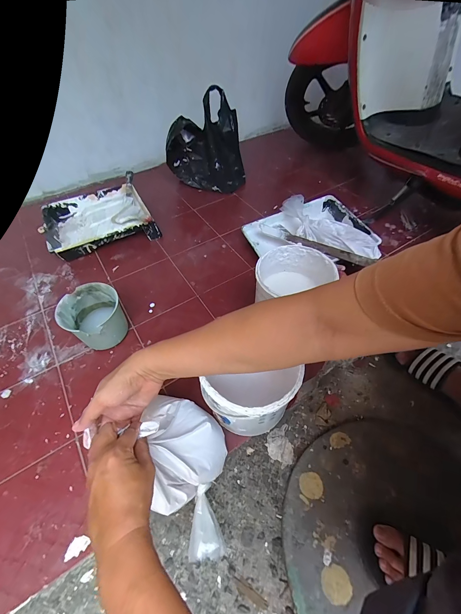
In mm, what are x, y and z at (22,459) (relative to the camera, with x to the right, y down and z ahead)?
(-434, 318, 546)

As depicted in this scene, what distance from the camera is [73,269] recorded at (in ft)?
2.952

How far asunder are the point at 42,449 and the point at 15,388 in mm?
183

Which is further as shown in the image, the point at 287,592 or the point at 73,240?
the point at 73,240

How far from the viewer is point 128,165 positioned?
1.363m

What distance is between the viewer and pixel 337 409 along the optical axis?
0.618 m

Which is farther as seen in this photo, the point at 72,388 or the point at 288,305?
the point at 72,388

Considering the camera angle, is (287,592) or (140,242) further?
(140,242)

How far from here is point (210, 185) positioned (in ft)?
3.839

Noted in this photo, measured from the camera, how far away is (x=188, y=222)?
1.045 metres

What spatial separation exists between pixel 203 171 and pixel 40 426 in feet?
3.495

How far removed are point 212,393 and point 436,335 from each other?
1.010ft

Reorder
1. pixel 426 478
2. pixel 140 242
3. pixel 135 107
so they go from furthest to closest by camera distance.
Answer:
pixel 135 107, pixel 140 242, pixel 426 478

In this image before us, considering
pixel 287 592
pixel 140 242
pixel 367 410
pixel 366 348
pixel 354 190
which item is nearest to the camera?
pixel 366 348

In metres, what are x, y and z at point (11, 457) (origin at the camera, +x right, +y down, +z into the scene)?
(-0.459, 0.316, 0.549)

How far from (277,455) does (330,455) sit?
0.357 feet

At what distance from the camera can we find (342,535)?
18.36 inches

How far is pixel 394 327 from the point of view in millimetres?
231

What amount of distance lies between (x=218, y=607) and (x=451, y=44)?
140.2 cm

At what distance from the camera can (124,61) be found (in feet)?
3.709

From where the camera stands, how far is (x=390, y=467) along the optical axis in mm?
524

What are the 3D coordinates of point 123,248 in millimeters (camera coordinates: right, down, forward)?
(-381, -208, 935)

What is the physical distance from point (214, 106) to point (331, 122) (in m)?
0.659
